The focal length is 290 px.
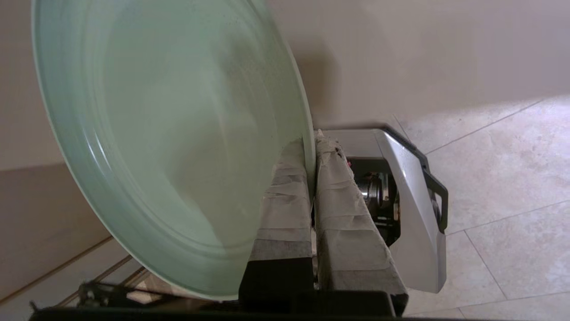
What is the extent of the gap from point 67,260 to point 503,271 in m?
2.11

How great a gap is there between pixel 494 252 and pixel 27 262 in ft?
6.83

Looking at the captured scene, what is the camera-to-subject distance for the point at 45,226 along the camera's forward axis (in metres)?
1.39

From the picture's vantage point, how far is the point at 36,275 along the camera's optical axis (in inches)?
57.41

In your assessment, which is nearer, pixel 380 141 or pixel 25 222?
pixel 380 141

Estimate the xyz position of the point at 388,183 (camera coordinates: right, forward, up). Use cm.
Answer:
(35.1, 99.0, -7.2)

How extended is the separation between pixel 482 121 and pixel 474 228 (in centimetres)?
40.3

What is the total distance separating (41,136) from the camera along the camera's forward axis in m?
0.39

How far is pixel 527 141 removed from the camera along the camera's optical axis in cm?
87.7

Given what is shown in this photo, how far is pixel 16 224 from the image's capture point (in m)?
1.27

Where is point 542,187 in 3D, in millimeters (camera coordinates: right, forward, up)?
(819, 903, -79)

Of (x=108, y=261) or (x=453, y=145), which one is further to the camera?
(x=108, y=261)

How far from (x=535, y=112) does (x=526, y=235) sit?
1.414 ft

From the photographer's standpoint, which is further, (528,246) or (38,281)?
(38,281)

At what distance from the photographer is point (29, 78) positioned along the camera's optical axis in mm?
354

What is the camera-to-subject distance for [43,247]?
1.43 m

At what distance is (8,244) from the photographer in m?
1.28
